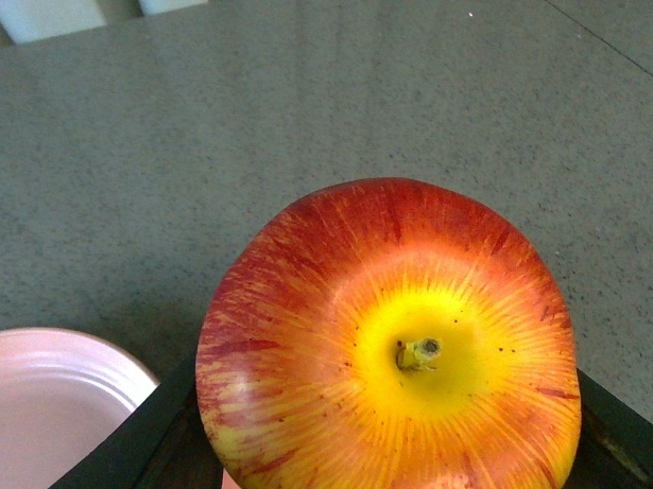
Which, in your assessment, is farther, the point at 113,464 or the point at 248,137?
the point at 248,137

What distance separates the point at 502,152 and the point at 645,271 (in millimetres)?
137

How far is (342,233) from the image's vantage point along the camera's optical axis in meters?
0.071

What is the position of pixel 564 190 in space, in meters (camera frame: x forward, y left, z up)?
(0.337, -0.189, 0.043)

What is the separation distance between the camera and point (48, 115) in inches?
14.37

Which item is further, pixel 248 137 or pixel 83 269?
pixel 248 137

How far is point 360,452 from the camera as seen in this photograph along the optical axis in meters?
0.062

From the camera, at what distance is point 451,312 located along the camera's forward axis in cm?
7.0

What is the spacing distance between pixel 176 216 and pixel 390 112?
0.677 feet

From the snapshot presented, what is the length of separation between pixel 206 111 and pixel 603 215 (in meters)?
0.336

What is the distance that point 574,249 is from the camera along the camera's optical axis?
30.5 cm

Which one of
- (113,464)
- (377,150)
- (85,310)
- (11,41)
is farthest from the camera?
(11,41)

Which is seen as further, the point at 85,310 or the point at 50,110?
the point at 50,110

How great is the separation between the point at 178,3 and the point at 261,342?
1.582 ft

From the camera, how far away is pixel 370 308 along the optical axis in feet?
0.224

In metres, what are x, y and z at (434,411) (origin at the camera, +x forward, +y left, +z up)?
(0.066, -0.017, -0.026)

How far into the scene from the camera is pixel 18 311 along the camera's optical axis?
0.859 ft

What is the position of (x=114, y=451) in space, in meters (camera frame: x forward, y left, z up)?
(0.062, 0.032, -0.031)

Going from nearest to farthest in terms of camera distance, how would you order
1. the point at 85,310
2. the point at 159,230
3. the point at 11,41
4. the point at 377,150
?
1. the point at 85,310
2. the point at 159,230
3. the point at 377,150
4. the point at 11,41

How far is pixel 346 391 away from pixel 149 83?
408mm

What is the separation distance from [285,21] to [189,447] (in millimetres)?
477

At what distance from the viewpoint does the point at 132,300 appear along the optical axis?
0.269m

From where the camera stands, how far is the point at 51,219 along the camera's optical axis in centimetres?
30.4
